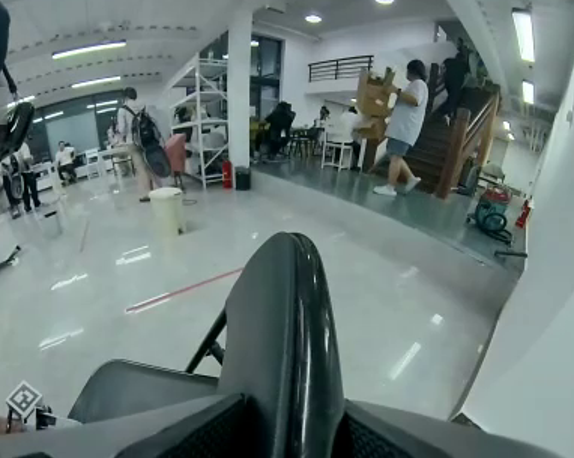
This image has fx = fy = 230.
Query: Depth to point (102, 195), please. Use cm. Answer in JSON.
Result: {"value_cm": 357.7}
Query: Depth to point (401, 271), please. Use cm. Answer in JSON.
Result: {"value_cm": 162.7}
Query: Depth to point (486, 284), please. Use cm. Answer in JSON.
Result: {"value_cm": 126.4}
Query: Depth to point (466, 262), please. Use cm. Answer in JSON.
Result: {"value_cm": 137.7}
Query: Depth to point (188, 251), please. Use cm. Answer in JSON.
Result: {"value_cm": 174.1}
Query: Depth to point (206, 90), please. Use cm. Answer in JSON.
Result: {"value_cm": 327.2}
